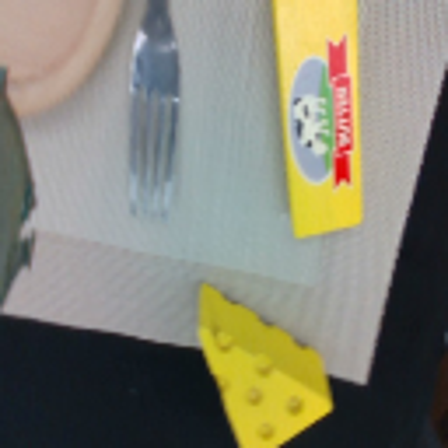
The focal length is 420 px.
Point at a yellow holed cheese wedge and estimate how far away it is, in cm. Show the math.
Position in the image: (271, 386)
Opposite edges: (216, 375), (294, 345)
Apparent span = √((294 - 216)² + (375 - 345)²) = 84 px
Real span ≈ 4.8 cm
Depth = focal length × real span / apparent span = 420 × 4.8 / 84 = 24.0 cm
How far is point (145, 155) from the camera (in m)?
0.219
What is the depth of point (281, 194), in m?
0.229
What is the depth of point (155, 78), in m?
0.208
